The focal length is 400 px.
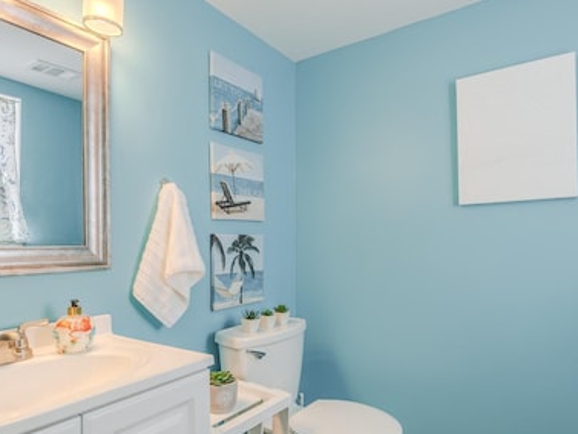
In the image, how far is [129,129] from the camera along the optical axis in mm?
1523

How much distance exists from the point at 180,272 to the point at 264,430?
0.66 meters

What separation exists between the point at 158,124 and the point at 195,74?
304 millimetres

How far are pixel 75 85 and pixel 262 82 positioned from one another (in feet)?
3.09

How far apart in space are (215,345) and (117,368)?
659 millimetres

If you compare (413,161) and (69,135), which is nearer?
(69,135)

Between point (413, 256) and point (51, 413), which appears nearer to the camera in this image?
point (51, 413)

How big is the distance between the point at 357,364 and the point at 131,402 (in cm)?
134

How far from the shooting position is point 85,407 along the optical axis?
32.1 inches

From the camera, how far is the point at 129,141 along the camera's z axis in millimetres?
1520

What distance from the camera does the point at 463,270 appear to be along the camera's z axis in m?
1.69

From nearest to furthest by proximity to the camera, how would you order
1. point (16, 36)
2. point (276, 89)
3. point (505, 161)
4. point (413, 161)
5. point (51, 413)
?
1. point (51, 413)
2. point (16, 36)
3. point (505, 161)
4. point (413, 161)
5. point (276, 89)

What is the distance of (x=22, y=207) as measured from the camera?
4.14ft

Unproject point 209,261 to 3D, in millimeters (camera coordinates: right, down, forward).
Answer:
(-330, 198, 1753)

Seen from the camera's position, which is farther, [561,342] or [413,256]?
[413,256]

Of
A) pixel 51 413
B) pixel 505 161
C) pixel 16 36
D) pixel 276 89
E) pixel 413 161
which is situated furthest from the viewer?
pixel 276 89

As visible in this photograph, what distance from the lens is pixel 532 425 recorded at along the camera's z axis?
4.80 feet

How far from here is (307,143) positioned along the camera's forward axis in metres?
2.26

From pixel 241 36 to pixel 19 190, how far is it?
1.22m

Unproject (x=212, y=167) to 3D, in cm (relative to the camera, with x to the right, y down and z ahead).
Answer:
(-31, -20, 179)

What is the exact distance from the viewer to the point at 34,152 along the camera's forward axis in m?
1.30

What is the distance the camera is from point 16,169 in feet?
4.13

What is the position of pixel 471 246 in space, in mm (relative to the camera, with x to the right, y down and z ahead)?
(808, 131, 1677)
